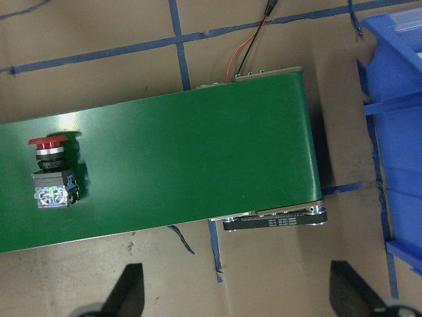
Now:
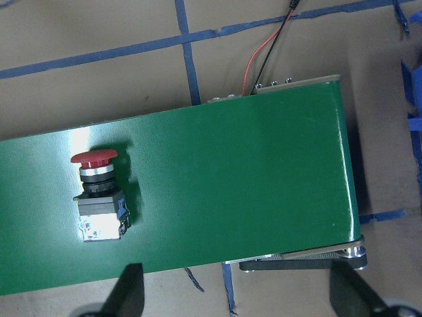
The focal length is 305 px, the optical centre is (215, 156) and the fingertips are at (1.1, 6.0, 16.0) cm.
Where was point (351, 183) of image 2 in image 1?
[313, 154]
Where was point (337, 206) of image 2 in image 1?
[300, 172]
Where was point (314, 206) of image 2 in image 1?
[281, 172]
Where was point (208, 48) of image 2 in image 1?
[197, 47]
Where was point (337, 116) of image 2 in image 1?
[300, 99]
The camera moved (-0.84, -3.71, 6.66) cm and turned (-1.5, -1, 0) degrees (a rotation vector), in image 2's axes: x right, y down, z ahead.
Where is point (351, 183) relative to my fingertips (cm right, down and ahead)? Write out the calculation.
Same point in image 1: (313, 154)
Lens distortion: small
Corrected for the turn = (313, 154) rotated by (1.5, 1, 0) degrees = (319, 146)
Shift in y = 146 - 183 = -37 px
Pixels from centre = 146 - 156 = -10 px
Depth = (focal length * move down - pixels from centre * move ahead) / shift = (305 * (-3.71) - (-10) * 6.66) / (-37) = (-1131.55 - (-66.6)) / (-37) = -1064.95 / (-37) = 28.8 cm
Right of the camera = (x - centre x) * depth / focal length = (351 - 215) * 28.8 / 305 = 12.8 cm
Down from the camera = (y - centre y) * depth / focal length = (183 - 156) * 28.8 / 305 = 2.5 cm
Offset = (right, down, depth) - fingertips = (12.8, 2.5, 28.8) - (1.1, 6.0, 16.0) = (11.7, -3.5, 12.8) cm
Would closing now pinch that exact spot? no
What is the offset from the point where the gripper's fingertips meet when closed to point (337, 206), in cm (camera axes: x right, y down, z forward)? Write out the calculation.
Same point in image 1: (300, 172)
Lens distortion: small
Corrected for the turn = (300, 172) rotated by (1.5, 1, 0) degrees = (306, 164)
Shift in y = 164 - 206 = -42 px
Pixels from centre = 164 - 156 = 8 px
Depth = (focal length * move down - pixels from centre * move ahead) / shift = (305 * (-3.71) - 8 * 6.66) / (-42) = (-1131.55 - 53.28) / (-42) = -1184.83 / (-42) = 28.2 cm
Right of the camera = (x - centre x) * depth / focal length = (337 - 215) * 28.2 / 305 = 11.3 cm
Down from the camera = (y - centre y) * depth / focal length = (206 - 156) * 28.2 / 305 = 4.6 cm
Offset = (right, down, depth) - fingertips = (11.3, 4.6, 28.2) - (1.1, 6.0, 16.0) = (10.2, -1.4, 12.2) cm
Would closing now pinch that exact spot? no
